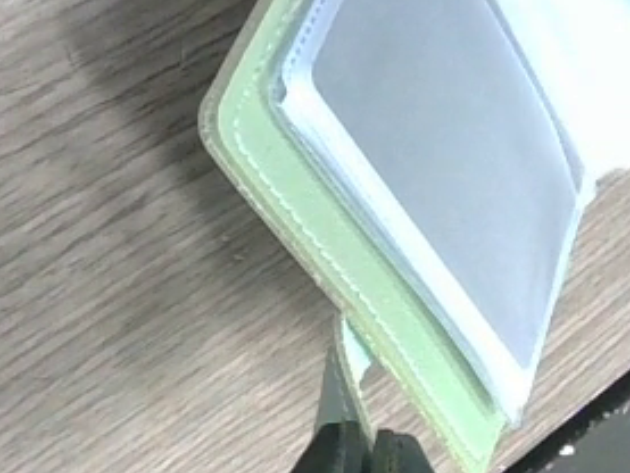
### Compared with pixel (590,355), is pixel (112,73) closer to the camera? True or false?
True

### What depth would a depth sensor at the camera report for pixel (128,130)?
171 millimeters

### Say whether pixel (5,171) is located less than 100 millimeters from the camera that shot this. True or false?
False

